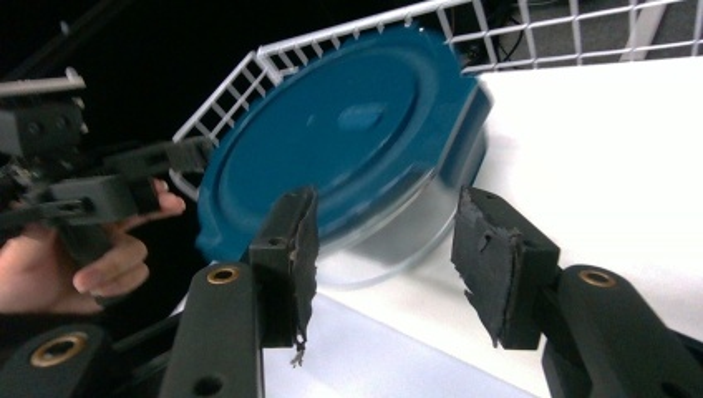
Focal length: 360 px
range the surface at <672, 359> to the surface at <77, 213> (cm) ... 25
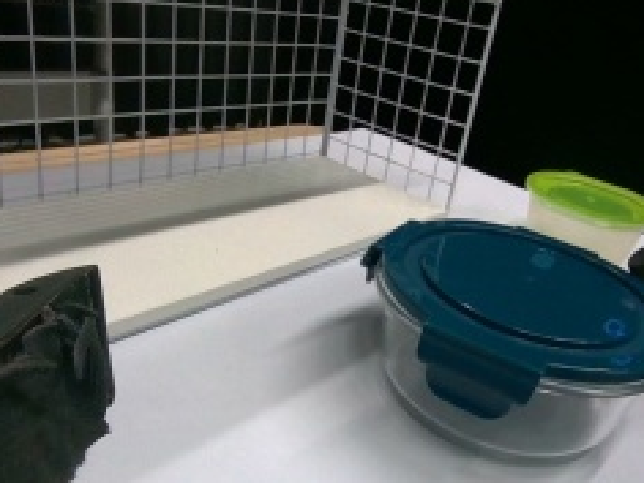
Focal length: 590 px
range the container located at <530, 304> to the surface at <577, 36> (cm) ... 107
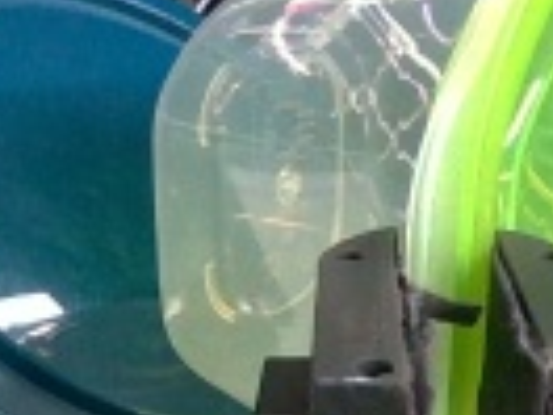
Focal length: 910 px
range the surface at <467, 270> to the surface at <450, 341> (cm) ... 1
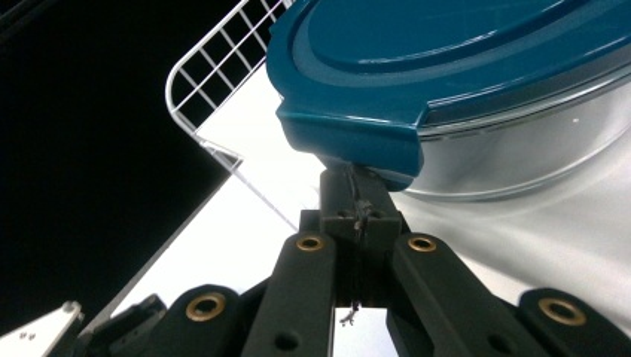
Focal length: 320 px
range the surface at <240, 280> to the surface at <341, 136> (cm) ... 37
